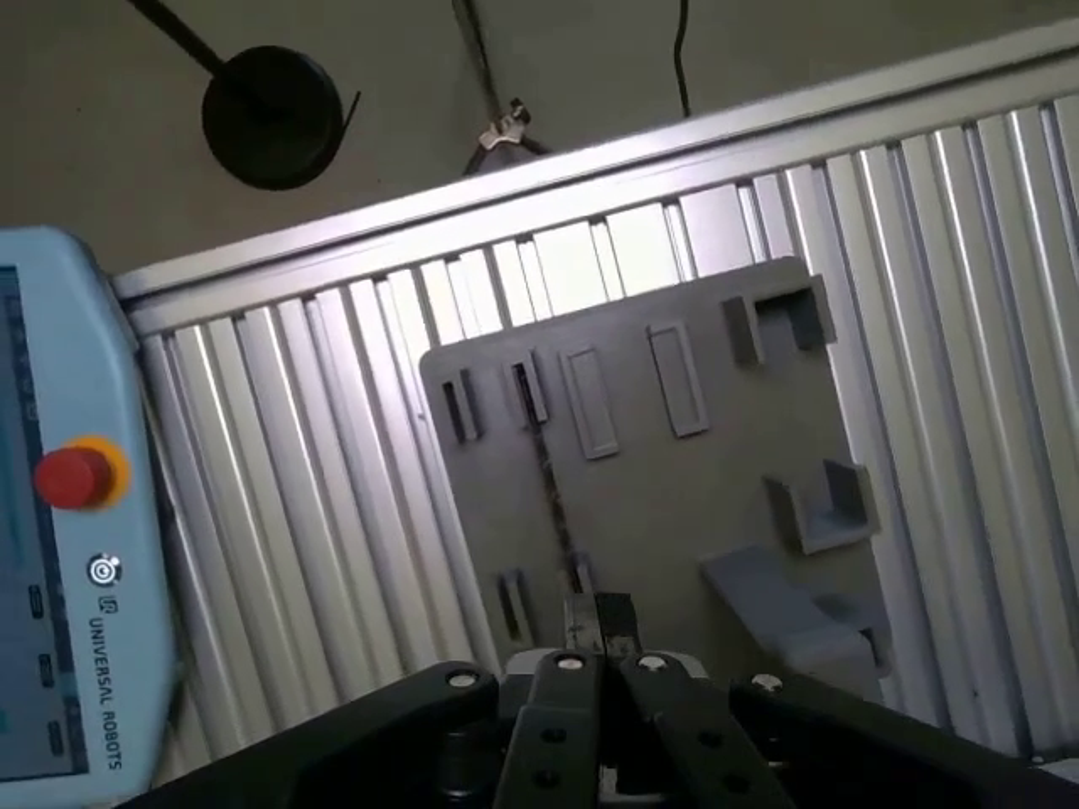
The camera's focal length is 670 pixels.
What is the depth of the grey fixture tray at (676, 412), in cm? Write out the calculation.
Actual span ≈ 19.7 cm
Edge pixels: (476, 564), (860, 468)
Apparent span = √((860 − 476)² + (564 − 468)²) = 396 px
Depth = focal length × actual span / apparent span = 670 × 19.7 / 396 = 33.3 cm
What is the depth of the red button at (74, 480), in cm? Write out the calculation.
Actual span ≈ 2.9 cm
Edge pixels: (74, 447), (74, 509)
Apparent span = 509 − 447 = 62 px
Depth = focal length × actual span / apparent span = 670 × 2.9 / 62 = 31.3 cm
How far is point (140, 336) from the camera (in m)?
0.35
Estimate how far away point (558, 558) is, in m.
0.35
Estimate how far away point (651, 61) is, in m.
1.11
